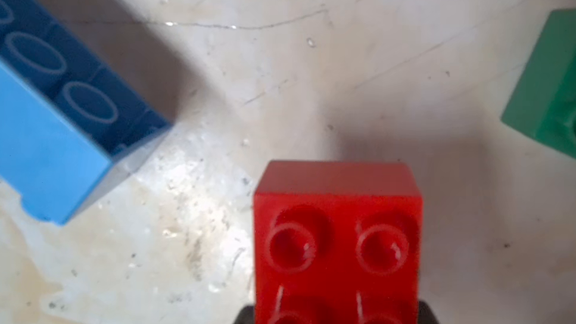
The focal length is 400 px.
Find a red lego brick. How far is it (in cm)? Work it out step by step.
Pixel: (335, 212)
Edge pixels: (255, 316), (416, 316)
Span in the image = 416 - 255 = 161 px
Real span ~ 3.1 cm
Depth = focal length * real span / span in the image = 400 * 3.1 / 161 = 7.7 cm
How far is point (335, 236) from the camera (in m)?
0.077
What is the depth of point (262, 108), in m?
0.113
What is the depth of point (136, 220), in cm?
11.8
